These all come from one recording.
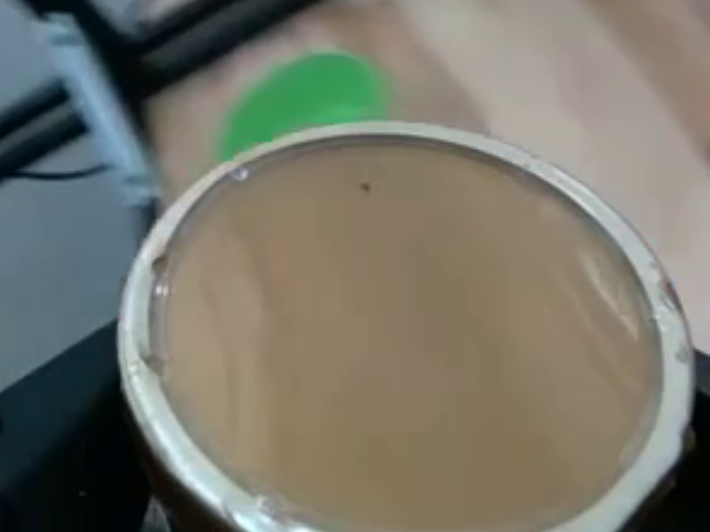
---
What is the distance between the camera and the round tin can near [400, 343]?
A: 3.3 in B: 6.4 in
A
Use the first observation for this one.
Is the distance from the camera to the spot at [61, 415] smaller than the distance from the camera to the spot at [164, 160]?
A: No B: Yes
B
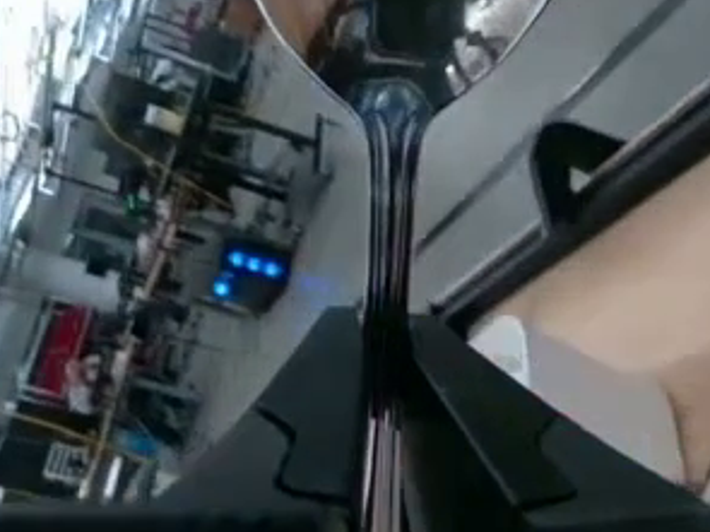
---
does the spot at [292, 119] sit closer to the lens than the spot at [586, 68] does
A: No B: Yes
A
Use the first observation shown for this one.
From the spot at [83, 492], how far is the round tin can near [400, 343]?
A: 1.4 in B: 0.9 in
A
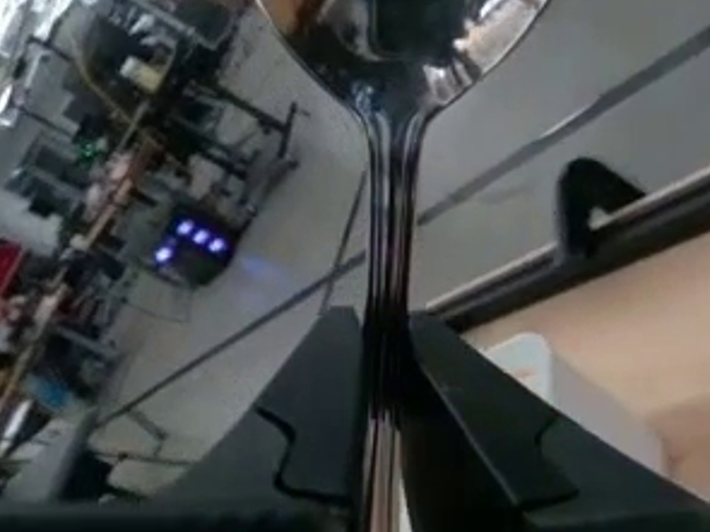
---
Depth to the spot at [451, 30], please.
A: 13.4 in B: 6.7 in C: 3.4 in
C
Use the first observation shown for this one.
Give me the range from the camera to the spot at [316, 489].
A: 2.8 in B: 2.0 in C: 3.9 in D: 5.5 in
A
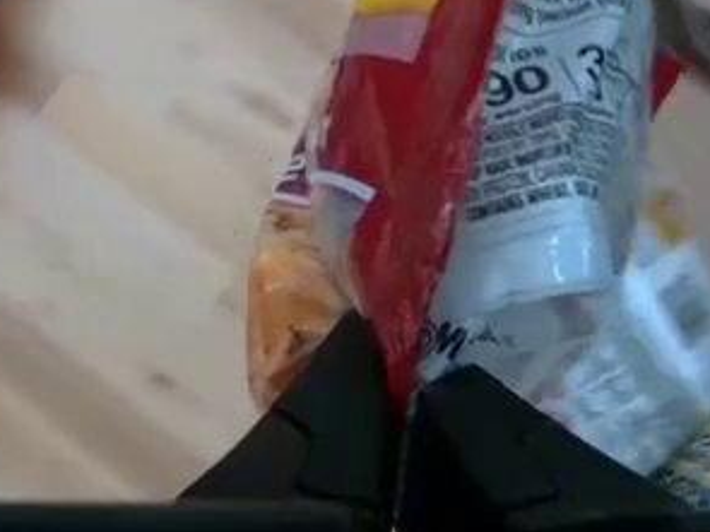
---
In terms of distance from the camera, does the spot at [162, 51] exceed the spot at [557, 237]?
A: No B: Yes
B
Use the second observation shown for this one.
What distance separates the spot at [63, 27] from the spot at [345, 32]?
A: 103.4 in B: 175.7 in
B
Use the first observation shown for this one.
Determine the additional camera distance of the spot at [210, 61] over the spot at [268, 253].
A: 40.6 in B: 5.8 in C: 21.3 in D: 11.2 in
C
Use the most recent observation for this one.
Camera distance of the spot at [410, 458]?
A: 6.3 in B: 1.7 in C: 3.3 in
C
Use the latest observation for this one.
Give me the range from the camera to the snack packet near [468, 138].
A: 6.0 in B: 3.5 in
B
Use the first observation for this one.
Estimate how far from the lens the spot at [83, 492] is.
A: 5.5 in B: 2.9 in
B
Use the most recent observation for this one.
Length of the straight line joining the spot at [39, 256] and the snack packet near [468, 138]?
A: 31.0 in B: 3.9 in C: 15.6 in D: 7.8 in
C
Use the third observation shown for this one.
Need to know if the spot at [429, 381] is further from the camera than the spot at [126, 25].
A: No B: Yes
A
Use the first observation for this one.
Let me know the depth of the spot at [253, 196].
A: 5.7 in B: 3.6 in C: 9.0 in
B
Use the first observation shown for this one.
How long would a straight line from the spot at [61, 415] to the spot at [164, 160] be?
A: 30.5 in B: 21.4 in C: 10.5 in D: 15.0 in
B
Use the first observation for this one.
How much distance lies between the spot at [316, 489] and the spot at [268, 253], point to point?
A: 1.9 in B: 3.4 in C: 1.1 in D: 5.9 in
C
